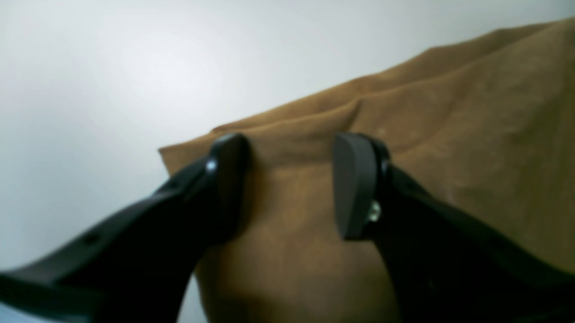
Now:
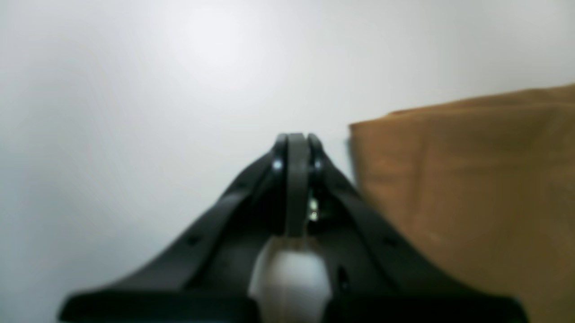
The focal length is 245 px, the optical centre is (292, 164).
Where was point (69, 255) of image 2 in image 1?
out of view
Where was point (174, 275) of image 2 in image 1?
on the gripper
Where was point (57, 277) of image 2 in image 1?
out of view
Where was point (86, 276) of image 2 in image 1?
out of view
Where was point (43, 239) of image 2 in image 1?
out of view
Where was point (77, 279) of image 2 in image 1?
out of view
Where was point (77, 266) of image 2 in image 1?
out of view
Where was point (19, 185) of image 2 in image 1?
out of view
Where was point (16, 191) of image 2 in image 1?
out of view
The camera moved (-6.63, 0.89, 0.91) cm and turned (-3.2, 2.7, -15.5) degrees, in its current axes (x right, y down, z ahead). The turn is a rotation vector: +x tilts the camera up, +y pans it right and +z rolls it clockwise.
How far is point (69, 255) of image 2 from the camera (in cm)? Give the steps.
Match in image 1: out of view, so can't triangulate
Depth ≈ 10.7 cm
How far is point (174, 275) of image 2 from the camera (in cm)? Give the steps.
Match in image 1: it moves with the camera, so can't triangulate
Depth ≈ 5.2 cm
